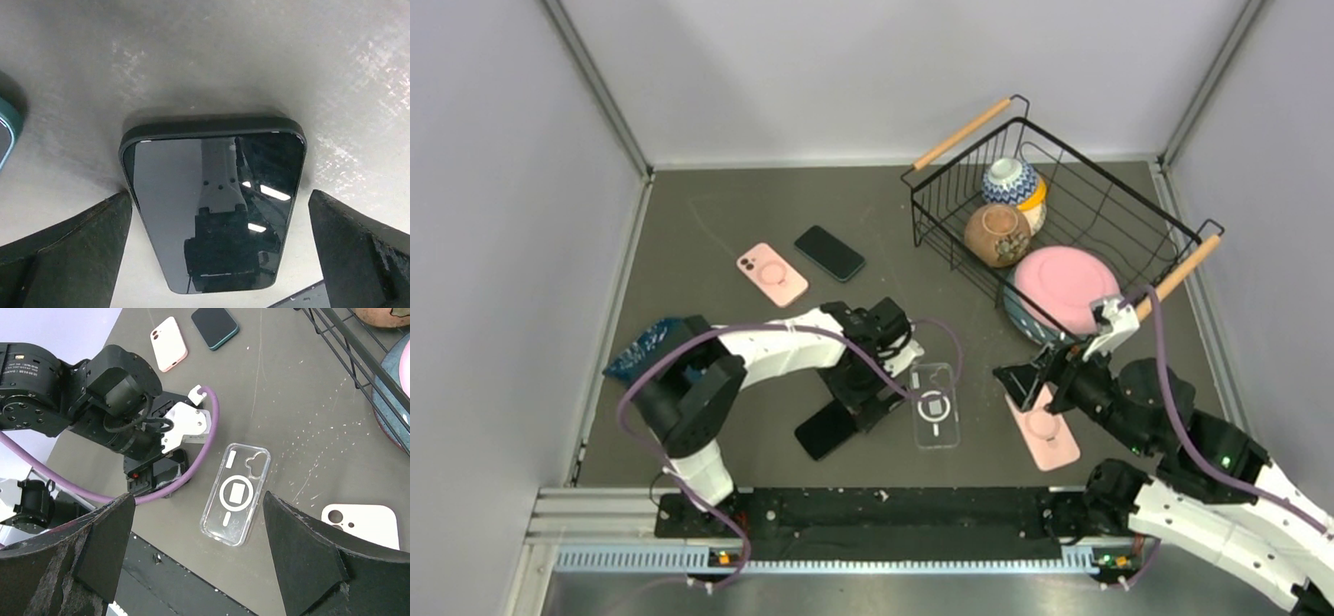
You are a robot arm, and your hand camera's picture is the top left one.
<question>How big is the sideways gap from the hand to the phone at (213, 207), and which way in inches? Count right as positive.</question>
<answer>-0.1</answer>
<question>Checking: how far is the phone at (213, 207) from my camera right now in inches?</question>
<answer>5.7</answer>
